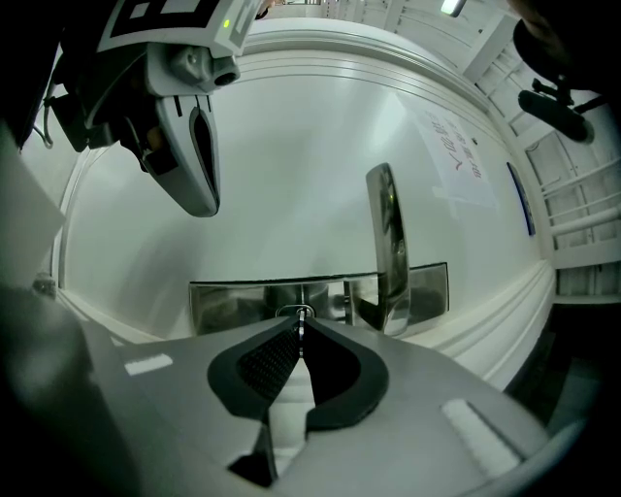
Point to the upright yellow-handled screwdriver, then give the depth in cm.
Not in view.
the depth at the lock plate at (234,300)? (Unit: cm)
13.7 cm.
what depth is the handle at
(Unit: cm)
9.7 cm.
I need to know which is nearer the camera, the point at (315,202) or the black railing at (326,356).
Not in this picture.
